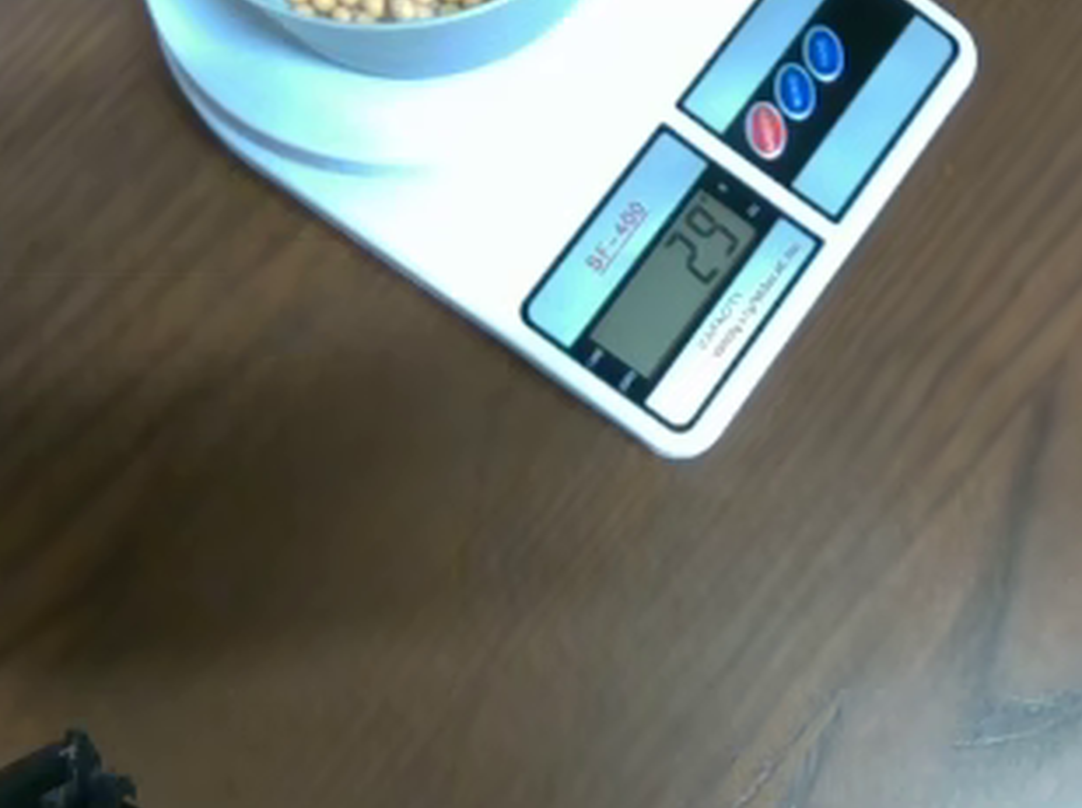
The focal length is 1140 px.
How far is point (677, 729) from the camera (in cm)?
29.9
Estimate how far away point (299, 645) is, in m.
0.30
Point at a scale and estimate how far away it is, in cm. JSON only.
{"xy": [625, 183], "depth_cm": 30.7}
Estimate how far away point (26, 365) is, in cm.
31.3
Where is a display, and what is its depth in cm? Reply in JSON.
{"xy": [681, 278], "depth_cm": 30.6}
